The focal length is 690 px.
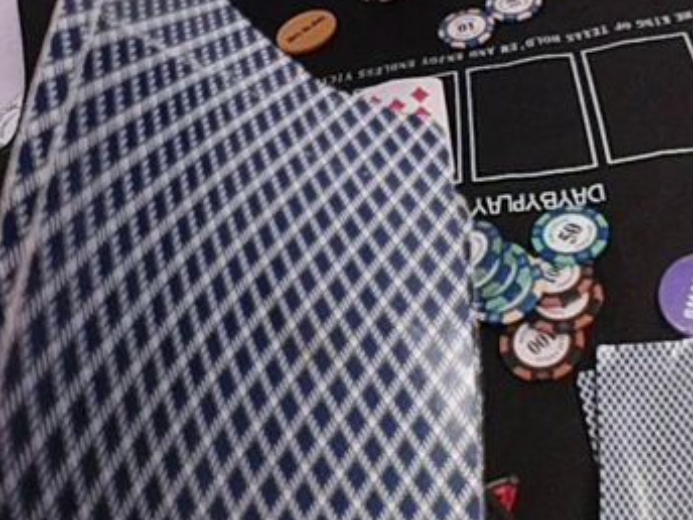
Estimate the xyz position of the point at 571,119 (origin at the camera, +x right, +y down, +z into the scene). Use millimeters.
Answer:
(131, -79, 379)

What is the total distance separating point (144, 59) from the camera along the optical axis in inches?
2.67

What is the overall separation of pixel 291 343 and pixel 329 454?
0.01 m

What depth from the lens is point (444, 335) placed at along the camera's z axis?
8.2cm

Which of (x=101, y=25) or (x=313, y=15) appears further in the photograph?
(x=313, y=15)

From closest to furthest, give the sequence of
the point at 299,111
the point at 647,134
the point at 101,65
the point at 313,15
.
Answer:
the point at 101,65 < the point at 299,111 < the point at 647,134 < the point at 313,15

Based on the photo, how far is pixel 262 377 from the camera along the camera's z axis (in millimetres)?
67

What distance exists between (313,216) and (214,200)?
1.4 cm

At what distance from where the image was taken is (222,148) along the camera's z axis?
0.07m

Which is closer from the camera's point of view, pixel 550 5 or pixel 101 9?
pixel 101 9

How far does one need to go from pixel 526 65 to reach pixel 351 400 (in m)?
0.39

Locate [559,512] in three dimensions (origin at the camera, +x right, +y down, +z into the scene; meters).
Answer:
(0.088, 0.108, 0.267)

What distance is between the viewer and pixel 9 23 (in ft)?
1.87

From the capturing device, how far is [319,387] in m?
0.07

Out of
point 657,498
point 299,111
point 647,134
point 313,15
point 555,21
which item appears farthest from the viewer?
point 313,15

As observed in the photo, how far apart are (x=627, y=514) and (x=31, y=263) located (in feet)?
0.88

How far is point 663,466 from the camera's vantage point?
0.848 feet

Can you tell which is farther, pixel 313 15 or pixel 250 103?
pixel 313 15

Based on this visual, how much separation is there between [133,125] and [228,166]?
12 mm

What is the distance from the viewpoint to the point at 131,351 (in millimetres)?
58

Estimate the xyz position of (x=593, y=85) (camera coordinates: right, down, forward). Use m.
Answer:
(0.150, -0.102, 0.386)

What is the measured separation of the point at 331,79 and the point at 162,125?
16.15 inches

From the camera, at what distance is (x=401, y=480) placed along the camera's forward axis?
70 mm
